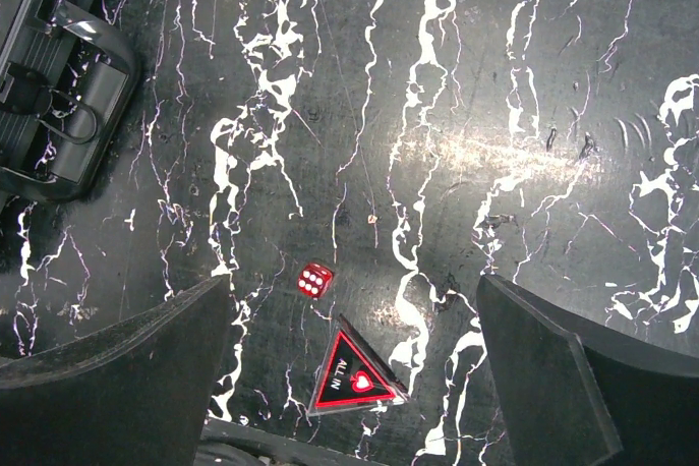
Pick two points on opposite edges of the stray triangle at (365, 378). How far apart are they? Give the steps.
Physical size ≈ 5.6 cm
Endpoints: (325, 364), (405, 392)
Size in the image = √((405 - 325)² + (392 - 364)²) = 85 px
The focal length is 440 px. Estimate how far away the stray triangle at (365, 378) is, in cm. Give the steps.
Distance from the camera = focal length × physical size / size in the image = 440 × 5.6 / 85 = 29.0 cm
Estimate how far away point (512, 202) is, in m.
0.28
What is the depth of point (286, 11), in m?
0.30
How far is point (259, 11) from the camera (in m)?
0.31
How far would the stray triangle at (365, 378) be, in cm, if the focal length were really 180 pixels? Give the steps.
Distance from the camera = focal length × physical size / size in the image = 180 × 5.6 / 85 = 11.9 cm
